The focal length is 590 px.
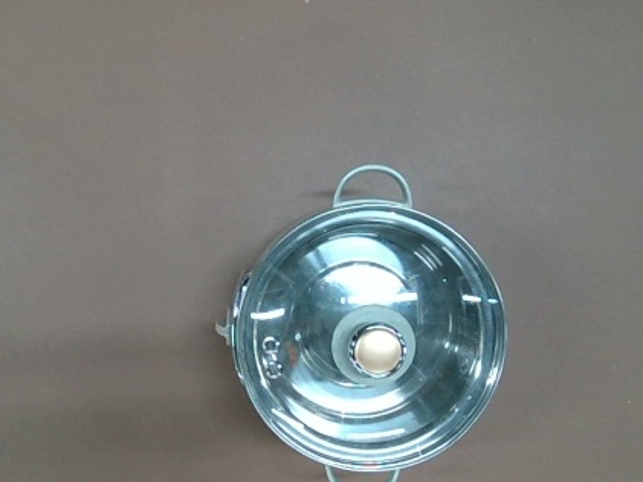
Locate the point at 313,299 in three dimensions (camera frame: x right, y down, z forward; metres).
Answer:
(-0.009, 0.063, 0.627)

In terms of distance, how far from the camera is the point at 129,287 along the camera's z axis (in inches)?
25.60

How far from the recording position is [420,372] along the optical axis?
586 millimetres

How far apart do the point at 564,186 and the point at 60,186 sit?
1.832 feet

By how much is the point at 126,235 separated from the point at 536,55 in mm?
492

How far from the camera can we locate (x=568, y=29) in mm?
676

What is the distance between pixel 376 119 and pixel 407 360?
11.50 inches

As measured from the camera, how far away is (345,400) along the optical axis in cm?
59.3

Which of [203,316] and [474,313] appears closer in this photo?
[474,313]

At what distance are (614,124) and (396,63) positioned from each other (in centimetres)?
24.8

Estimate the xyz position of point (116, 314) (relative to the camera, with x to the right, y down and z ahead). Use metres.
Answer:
(-0.231, 0.084, 0.649)

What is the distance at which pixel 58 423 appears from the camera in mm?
644

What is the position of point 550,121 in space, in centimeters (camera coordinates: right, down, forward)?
(24.9, -12.9, 67.3)

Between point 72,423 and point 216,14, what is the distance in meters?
0.486

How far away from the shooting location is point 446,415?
0.551 meters

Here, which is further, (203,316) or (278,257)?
(203,316)

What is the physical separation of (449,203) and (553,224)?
0.117m

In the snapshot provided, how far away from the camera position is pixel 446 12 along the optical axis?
67.0 cm

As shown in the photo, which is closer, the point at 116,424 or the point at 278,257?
the point at 278,257

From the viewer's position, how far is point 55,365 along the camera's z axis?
64.5cm

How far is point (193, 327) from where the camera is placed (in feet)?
2.141
